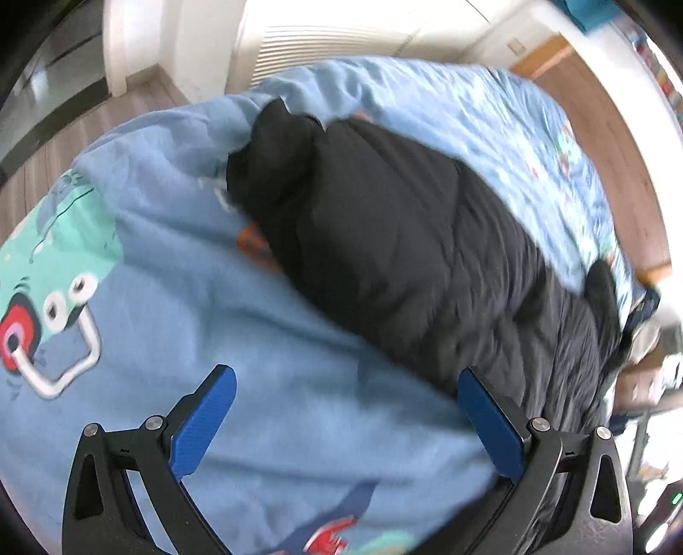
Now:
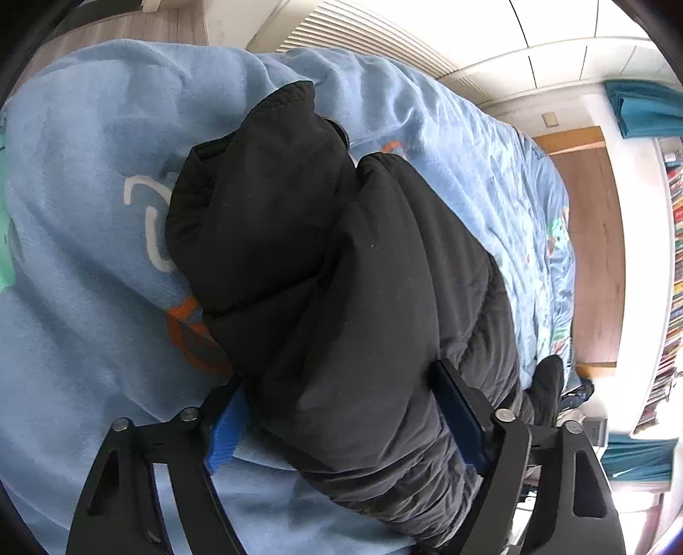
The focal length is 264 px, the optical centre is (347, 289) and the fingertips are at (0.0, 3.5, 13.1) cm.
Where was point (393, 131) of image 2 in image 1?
[353, 104]
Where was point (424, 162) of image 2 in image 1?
[387, 116]
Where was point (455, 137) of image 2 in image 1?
[410, 92]
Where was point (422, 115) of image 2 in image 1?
[369, 86]
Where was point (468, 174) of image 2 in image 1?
[435, 115]
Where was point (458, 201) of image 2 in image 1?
[429, 136]
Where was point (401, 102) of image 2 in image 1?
[350, 83]
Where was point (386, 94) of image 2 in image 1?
[338, 83]
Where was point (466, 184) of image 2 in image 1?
[435, 123]
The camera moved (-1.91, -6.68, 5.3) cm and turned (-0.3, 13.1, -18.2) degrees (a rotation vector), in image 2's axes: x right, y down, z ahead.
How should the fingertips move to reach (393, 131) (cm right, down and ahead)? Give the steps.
Match in image 1: (353, 104)
Lens distortion: too large to triangulate
Depth by eye ≈ 16.7 cm
Right of the camera ≈ 3.4 cm
Down from the camera ≈ -11.6 cm
From the fingertips = (right, down, depth) - fingertips = (3.4, -11.6, 16.7) - (0.0, 3.5, 13.1) = (3.4, -15.1, 3.6) cm
Between the fingers? no
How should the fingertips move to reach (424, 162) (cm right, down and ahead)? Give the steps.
Match in image 1: (387, 116)
Lens distortion: too large to triangulate
Depth by eye ≈ 19.0 cm
Right of the camera ≈ 6.3 cm
Down from the camera ≈ -10.3 cm
From the fingertips = (right, down, depth) - fingertips = (6.3, -10.3, 19.0) - (0.0, 3.5, 13.1) = (6.3, -13.8, 5.9) cm
Between the fingers? no
